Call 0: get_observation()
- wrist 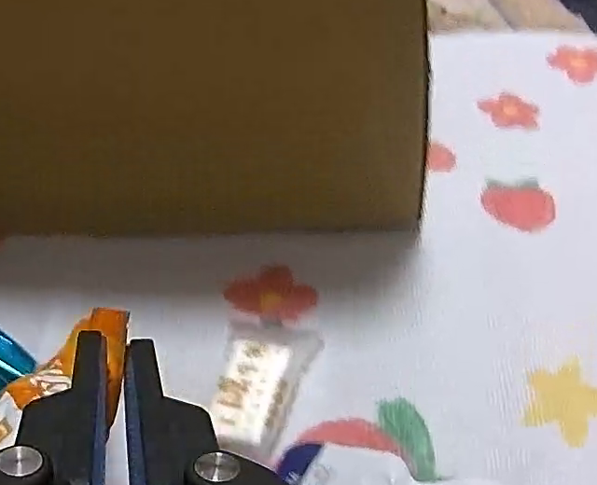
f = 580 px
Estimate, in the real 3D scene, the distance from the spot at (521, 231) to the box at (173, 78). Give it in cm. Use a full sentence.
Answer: The segment joining the spot at (521, 231) and the box at (173, 78) has a length of 15.0 cm.
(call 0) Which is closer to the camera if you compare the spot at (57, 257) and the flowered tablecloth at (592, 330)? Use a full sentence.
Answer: Weighing the spot at (57, 257) against the flowered tablecloth at (592, 330) for camera distance, the nearer is the flowered tablecloth at (592, 330).
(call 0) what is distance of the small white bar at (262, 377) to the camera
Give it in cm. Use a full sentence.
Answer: The camera sees the small white bar at (262, 377) at a depth of 17.2 cm.
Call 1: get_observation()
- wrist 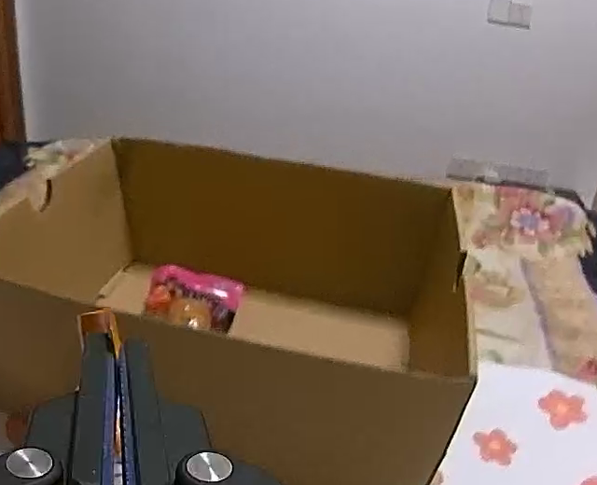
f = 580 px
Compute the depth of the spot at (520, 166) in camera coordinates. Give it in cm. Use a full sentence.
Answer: The spot at (520, 166) sits 213.3 cm from the camera.
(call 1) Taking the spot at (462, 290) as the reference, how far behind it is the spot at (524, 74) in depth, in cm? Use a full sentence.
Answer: The distance from the camera to the spot at (524, 74) minus the distance to the spot at (462, 290) comes out to 164.5 cm.
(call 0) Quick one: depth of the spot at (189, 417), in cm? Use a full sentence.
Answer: The z-distance from the camera to the spot at (189, 417) is 9.6 cm.
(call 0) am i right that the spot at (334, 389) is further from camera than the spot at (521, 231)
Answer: No
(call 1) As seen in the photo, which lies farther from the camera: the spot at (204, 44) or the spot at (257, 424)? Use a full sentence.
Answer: Of the spot at (204, 44) and the spot at (257, 424), the one sitting further away is the spot at (204, 44).
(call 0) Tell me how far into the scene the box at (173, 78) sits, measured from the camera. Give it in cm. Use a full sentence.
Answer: The box at (173, 78) lies at roughly 18.3 cm from the camera.
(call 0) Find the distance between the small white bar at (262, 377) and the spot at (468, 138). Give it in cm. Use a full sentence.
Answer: The small white bar at (262, 377) and the spot at (468, 138) sit about 16.4 cm from each other.
